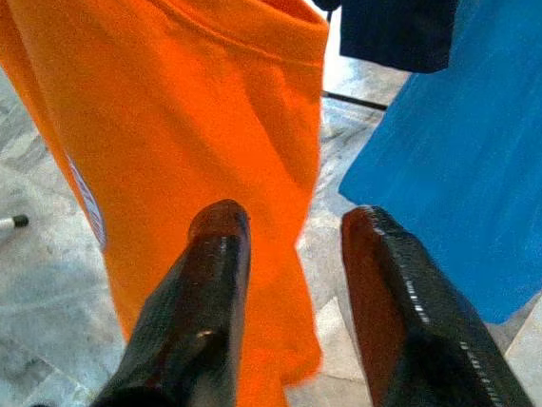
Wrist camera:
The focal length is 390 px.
the hanging orange shirt located at (181, 126)-to-surface at (372, 145) depth gap (inches): 25.1
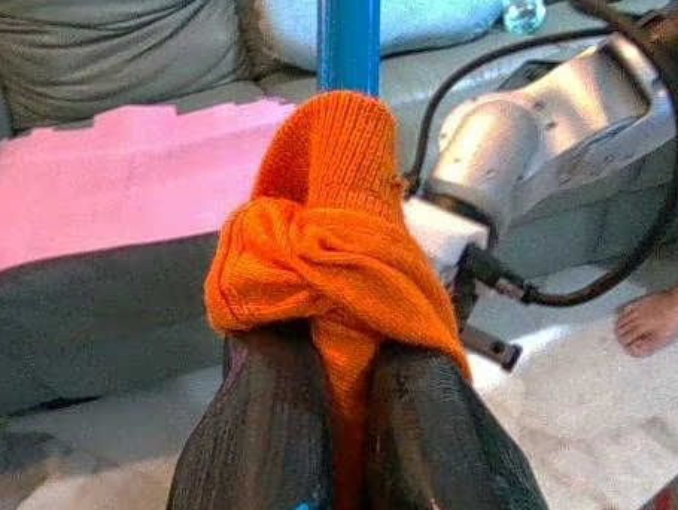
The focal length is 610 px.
the surface at (283, 437)-to-pink cloth located at (108, 187) depth gap (inches): 32.6
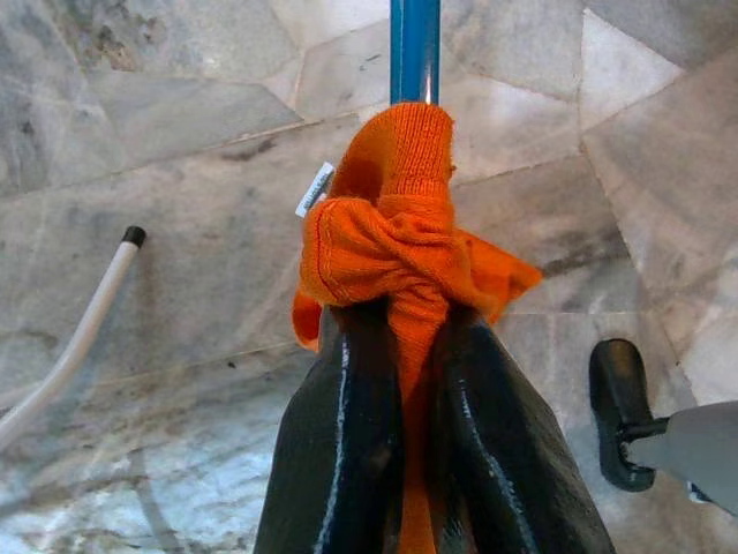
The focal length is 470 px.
the bunched orange garment located at (398, 247)-to-surface at (115, 473) depth gap (inches): 22.2
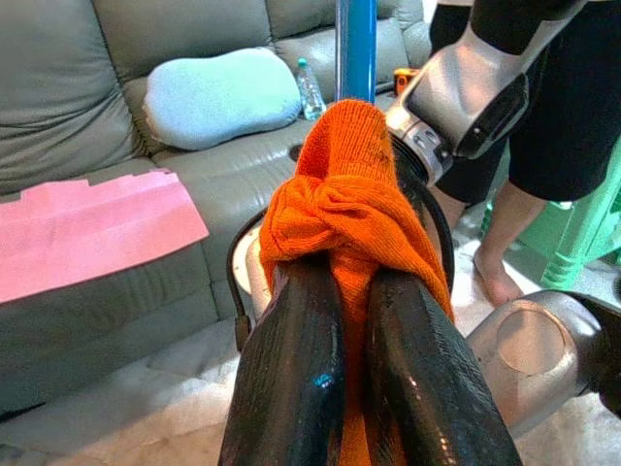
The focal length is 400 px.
the pink cloth located at (86, 227)-to-grey sofa located at (117, 58) depth gap (inches): 9.9
